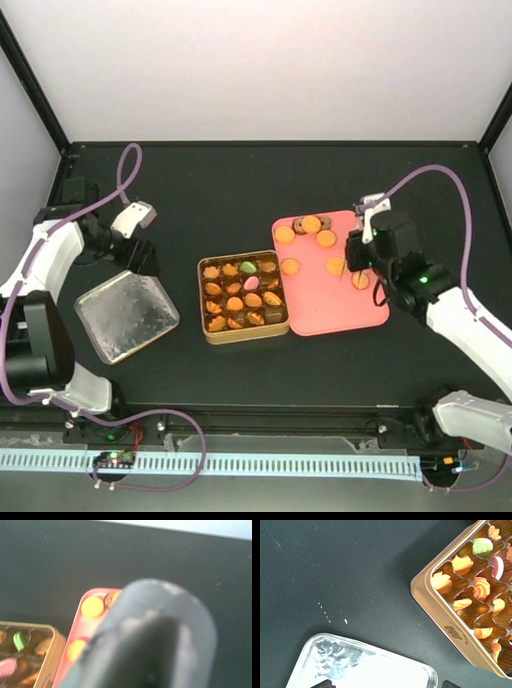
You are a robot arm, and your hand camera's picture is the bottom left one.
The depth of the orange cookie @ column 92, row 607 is 31 centimeters.
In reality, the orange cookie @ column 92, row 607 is 5 centimeters wide.
